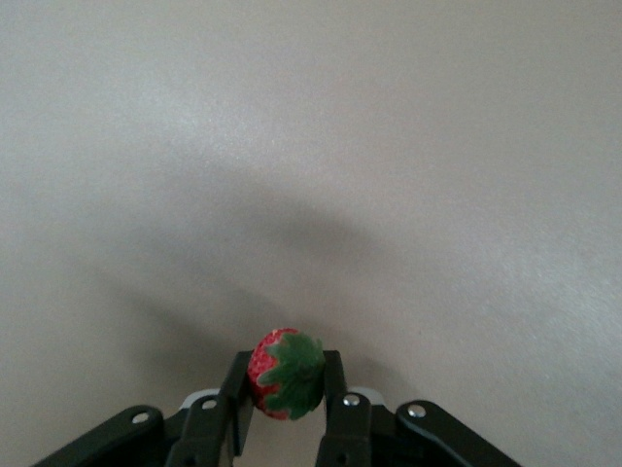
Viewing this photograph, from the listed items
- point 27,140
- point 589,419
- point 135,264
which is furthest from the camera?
point 27,140

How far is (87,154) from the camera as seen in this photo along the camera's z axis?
0.737ft

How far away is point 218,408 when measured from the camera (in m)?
0.115

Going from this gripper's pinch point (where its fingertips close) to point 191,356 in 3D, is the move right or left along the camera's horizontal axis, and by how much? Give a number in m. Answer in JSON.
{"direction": "left", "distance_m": 0.054}

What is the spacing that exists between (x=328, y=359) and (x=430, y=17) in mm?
171

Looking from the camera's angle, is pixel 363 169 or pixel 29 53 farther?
pixel 29 53

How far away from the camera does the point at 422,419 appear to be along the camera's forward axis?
10.5 cm

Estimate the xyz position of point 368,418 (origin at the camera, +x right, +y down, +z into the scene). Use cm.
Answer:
(1.6, 5.4, 10.9)

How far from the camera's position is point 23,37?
24.2 centimetres

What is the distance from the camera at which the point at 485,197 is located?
0.176m

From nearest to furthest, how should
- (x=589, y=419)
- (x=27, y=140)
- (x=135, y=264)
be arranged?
(x=589, y=419) → (x=135, y=264) → (x=27, y=140)

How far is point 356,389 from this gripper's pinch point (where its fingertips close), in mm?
30

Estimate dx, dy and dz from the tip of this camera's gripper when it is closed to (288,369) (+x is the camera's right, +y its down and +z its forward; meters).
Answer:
(0.002, -0.011, -0.028)

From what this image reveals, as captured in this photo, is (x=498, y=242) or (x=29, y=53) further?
(x=29, y=53)

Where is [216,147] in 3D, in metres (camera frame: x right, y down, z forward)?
(-0.054, -0.048, 0.207)

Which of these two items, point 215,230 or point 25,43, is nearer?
point 215,230

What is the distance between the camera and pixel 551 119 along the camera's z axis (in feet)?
0.565

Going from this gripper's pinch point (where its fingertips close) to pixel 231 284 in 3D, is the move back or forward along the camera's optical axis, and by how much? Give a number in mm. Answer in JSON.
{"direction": "forward", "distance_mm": 35}

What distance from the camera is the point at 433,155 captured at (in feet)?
0.597

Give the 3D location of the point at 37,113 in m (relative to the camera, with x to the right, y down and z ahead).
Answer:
(-0.174, -0.077, 0.235)

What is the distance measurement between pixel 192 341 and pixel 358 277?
0.095 metres

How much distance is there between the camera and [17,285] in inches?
8.97

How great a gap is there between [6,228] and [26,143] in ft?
0.179

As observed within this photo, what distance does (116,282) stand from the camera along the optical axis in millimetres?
213

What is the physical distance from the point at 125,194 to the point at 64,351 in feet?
0.324

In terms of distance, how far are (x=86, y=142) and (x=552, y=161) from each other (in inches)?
10.00

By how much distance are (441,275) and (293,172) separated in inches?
3.53
